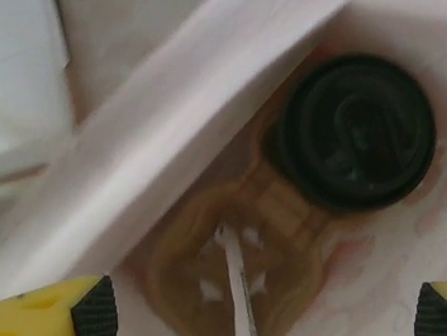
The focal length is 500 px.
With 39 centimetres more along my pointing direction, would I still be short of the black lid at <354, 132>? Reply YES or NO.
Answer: NO
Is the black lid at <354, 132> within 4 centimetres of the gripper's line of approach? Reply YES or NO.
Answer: NO
